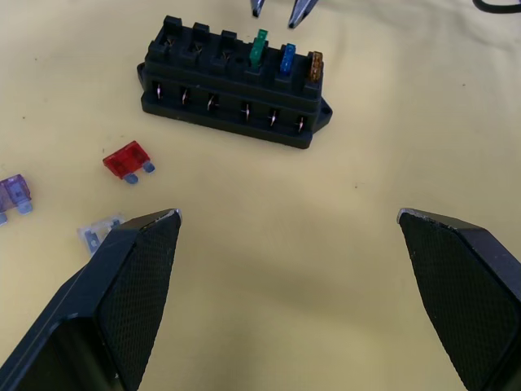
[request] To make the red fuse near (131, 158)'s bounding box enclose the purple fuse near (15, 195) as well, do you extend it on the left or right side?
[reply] left
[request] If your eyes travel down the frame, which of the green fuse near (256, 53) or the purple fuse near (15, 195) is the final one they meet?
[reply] the purple fuse
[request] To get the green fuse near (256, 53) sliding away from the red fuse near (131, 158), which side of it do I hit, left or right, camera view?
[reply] left
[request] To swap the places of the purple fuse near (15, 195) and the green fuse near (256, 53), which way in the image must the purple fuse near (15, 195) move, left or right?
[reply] right
